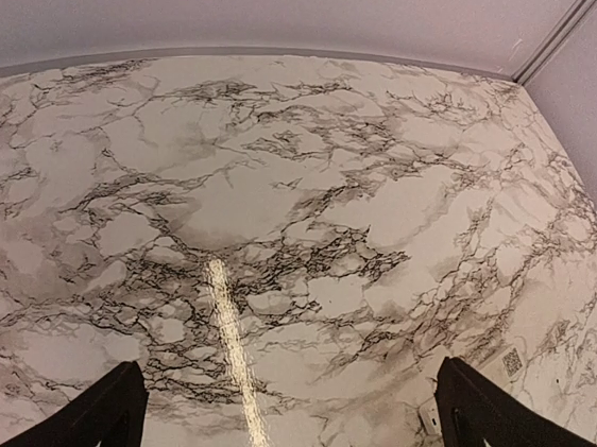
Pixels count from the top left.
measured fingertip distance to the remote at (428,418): 289mm
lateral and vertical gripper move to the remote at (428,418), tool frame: right: 137mm, down: 228mm
